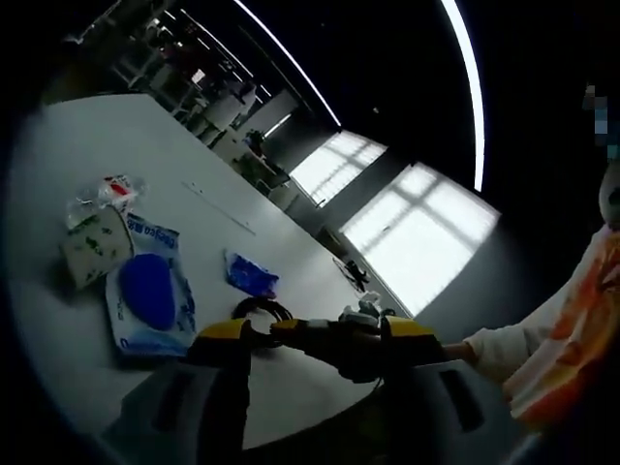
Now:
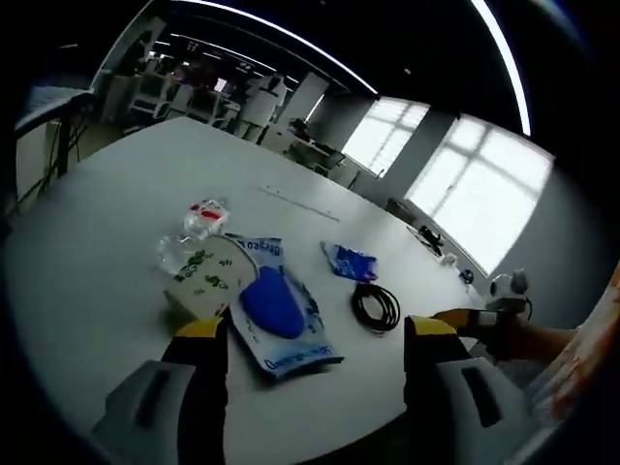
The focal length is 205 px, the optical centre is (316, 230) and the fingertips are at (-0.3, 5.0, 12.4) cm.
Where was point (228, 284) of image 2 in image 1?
[103, 251]
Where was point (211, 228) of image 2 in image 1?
[115, 201]
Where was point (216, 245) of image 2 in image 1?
[105, 213]
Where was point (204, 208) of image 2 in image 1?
[115, 182]
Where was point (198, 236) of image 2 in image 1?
[100, 205]
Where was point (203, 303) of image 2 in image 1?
[80, 262]
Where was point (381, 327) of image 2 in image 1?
[263, 345]
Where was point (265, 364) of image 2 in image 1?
[120, 342]
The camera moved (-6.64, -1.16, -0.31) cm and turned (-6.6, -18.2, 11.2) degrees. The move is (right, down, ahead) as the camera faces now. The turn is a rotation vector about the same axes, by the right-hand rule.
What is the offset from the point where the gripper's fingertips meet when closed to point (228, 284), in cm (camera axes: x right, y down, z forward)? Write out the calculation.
In image 1: (103, 251)
Lens distortion: too large to triangulate
Depth by eye: about 16.6 cm
Right of the camera: about -7.9 cm
Down from the camera: about 4.9 cm
From the fingertips = (right, down, depth) - fingertips = (-7.9, 4.9, 16.6) - (-0.3, 5.0, 12.4) = (-7.6, -0.1, 4.2) cm
If I closed now, would that point be between the fingertips? no
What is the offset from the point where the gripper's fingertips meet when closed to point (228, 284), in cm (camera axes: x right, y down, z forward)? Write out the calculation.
In image 1: (103, 251)
Lens distortion: too large to triangulate
Depth by eye: about 16.7 cm
Right of the camera: about -7.9 cm
Down from the camera: about 4.9 cm
From the fingertips = (right, down, depth) - fingertips = (-7.9, 4.9, 16.7) - (-0.3, 5.0, 12.4) = (-7.6, -0.1, 4.3) cm
If I closed now, would that point be between the fingertips? no
